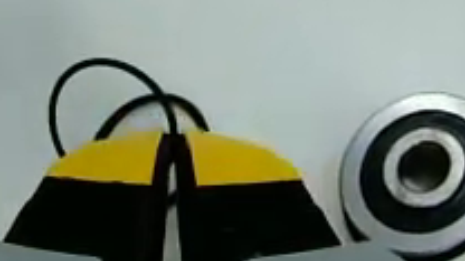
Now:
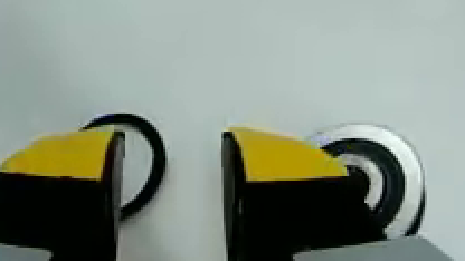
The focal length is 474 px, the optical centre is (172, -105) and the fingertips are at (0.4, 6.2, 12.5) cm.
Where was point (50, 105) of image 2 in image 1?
[80, 92]
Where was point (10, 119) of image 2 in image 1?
[39, 100]
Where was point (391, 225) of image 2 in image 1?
out of view
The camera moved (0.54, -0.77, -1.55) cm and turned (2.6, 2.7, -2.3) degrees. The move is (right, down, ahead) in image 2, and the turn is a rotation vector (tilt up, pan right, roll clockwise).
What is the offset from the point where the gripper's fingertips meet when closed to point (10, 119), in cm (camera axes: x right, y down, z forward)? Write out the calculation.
Same point in image 1: (39, 100)
Lens distortion: too large to triangulate
Estimated depth ≈ 19.0 cm
Right of the camera ≈ -7.4 cm
Down from the camera ≈ 10.2 cm
Offset = (right, down, depth) - fingertips = (-7.4, 10.2, 19.0) - (0.4, 6.2, 12.5) = (-7.8, 4.0, 6.5) cm
Would the fingertips close on that exact spot? no
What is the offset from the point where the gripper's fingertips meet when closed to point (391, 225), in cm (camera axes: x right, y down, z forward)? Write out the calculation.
Same point in image 1: out of view, so can't triangulate
Estimated depth ≈ 8.8 cm
Right of the camera ≈ 5.5 cm
Down from the camera ≈ 8.3 cm
Offset = (right, down, depth) - fingertips = (5.5, 8.3, 8.8) - (0.4, 6.2, 12.5) = (5.1, 2.1, -3.7) cm
Would the fingertips close on that exact spot? no
